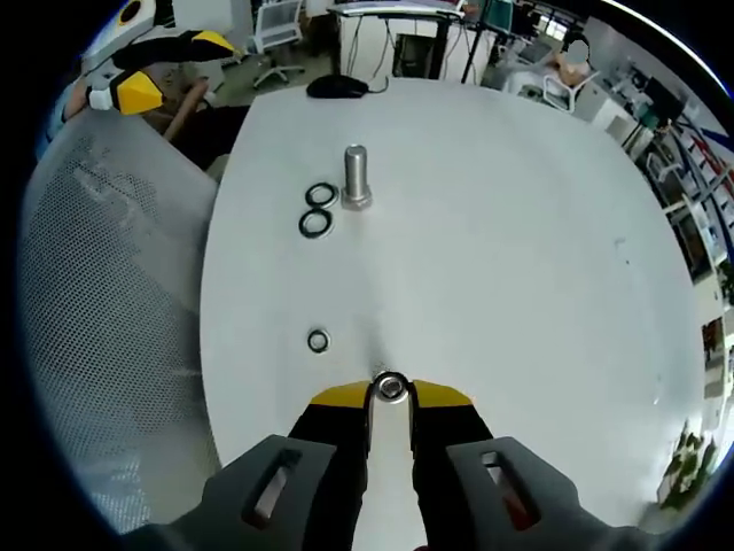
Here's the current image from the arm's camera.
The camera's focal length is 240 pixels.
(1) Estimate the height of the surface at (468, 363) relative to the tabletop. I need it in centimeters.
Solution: Approx. 0.0 centimetres.
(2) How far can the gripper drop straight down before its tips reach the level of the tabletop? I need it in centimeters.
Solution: Approx. 5.9 centimetres.
